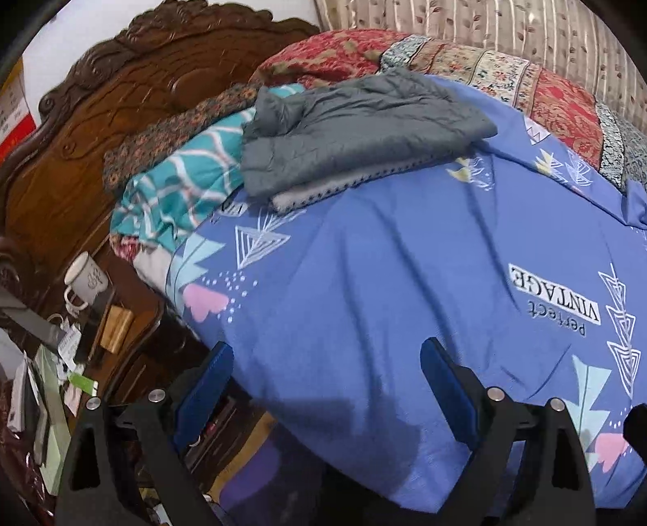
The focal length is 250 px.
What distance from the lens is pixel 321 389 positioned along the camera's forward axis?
211 millimetres

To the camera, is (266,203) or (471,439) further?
(266,203)

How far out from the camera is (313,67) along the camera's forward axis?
583 mm

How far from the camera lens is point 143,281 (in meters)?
0.401

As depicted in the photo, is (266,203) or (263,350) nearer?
(263,350)

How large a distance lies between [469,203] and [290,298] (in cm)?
29.2

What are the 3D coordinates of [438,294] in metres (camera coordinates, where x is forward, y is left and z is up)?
(0.227, -0.112, -0.030)

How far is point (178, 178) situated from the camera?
14.35 inches

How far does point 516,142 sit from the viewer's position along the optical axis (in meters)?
0.392

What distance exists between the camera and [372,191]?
1.244 feet

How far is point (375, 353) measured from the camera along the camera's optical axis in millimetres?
206

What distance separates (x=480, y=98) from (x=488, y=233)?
44.0 cm

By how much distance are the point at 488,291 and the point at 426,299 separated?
0.074 m

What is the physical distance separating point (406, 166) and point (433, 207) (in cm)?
11.9

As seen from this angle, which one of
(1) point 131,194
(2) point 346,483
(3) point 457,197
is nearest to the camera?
(2) point 346,483

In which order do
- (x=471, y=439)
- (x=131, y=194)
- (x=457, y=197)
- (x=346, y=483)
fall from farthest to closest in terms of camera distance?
(x=131, y=194), (x=457, y=197), (x=346, y=483), (x=471, y=439)

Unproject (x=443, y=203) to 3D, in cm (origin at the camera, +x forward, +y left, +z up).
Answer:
(33.3, -17.7, 9.0)

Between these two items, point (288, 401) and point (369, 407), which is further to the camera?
point (288, 401)

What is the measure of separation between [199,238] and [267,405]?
28.7 centimetres

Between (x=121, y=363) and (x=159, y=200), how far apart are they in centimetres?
28.8

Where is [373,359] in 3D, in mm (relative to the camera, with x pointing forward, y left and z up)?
(203, -44, -83)

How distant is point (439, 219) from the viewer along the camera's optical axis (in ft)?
1.017

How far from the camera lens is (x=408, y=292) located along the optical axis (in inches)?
9.53
